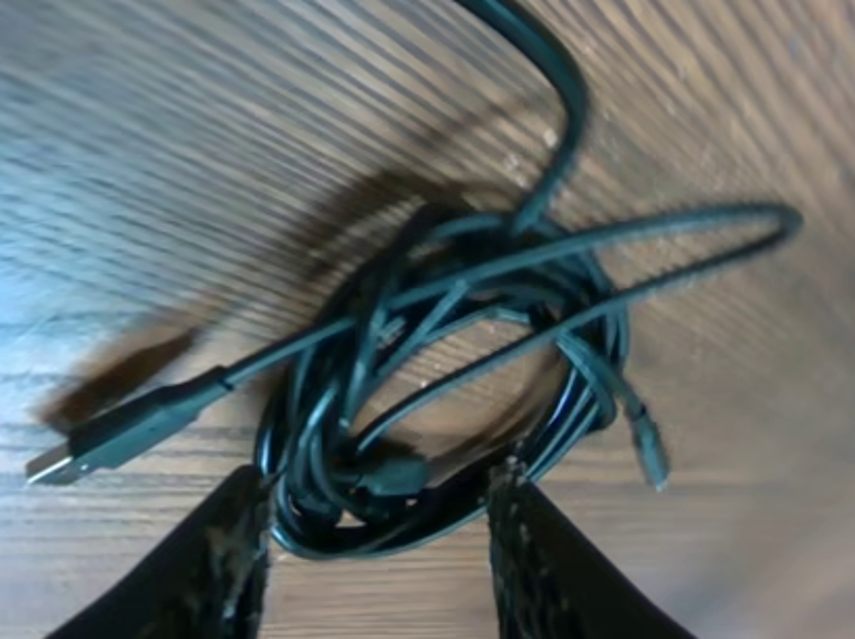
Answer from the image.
From the image, the width of the small connector seen at x=111, y=439 is estimated at 1.3 cm.
The range from the camera to the small connector seen at x=111, y=439 is 15.5 cm.
The real-world length of the small connector seen at x=111, y=439 comes to approximately 5.5 cm.
